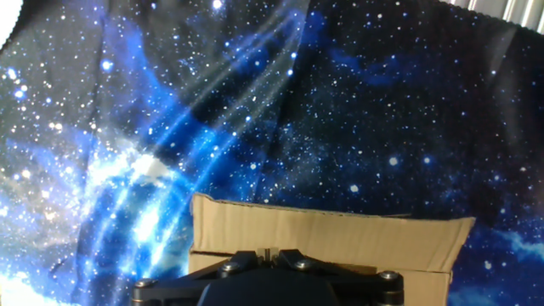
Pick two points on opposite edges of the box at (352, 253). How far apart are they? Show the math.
True size ~ 20.2 cm
Opposite edges: (194, 240), (453, 262)
Apparent size = sqrt((453 - 194)**2 + (262 - 240)**2) = 260 px
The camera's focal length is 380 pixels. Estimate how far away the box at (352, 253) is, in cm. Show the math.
Depth = focal length * true size / apparent size = 380 * 20.2 / 260 = 29.5 cm
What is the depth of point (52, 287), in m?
0.464
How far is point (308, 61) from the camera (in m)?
0.413
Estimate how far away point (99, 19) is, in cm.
41.4
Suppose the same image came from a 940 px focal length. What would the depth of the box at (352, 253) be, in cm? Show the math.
Depth = focal length * true size / apparent size = 940 * 20.2 / 260 = 73.0 cm
